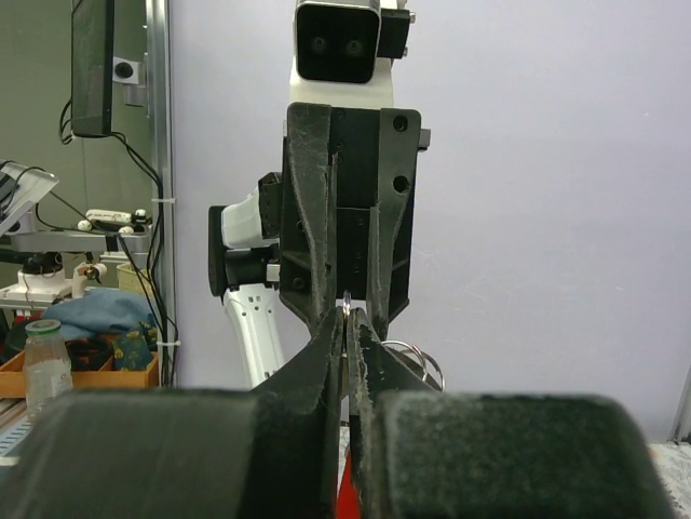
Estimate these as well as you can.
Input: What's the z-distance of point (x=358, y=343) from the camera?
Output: The camera is 4.2in from point (x=358, y=343).
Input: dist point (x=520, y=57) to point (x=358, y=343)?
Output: 28.7in or so.
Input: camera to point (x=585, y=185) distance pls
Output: Its depth is about 28.7in.
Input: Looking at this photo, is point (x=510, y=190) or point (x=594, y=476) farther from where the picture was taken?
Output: The more distant is point (x=510, y=190).
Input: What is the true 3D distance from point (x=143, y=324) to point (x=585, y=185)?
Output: I'd say 36.5in.
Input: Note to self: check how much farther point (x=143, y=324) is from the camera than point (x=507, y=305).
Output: Just about 5.6in.
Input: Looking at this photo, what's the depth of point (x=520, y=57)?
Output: 26.8in from the camera.
